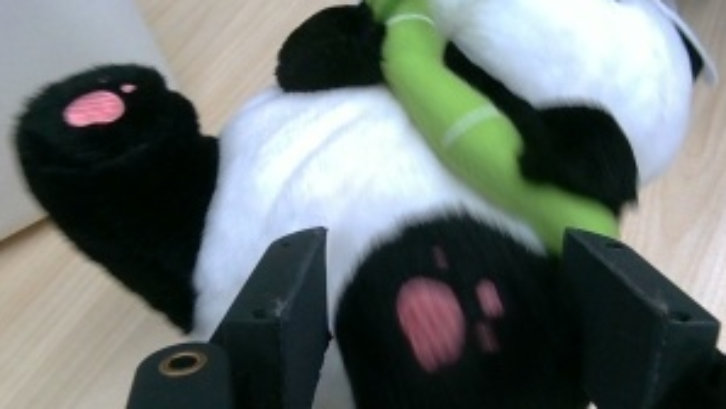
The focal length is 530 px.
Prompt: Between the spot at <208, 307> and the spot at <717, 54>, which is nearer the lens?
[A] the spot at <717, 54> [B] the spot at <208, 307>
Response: [B] the spot at <208, 307>

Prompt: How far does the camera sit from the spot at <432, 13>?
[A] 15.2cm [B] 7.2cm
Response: [A] 15.2cm

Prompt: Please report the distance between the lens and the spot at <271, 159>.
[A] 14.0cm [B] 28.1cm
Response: [A] 14.0cm

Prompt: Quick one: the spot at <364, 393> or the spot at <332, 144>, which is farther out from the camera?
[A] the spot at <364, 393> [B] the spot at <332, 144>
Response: [B] the spot at <332, 144>

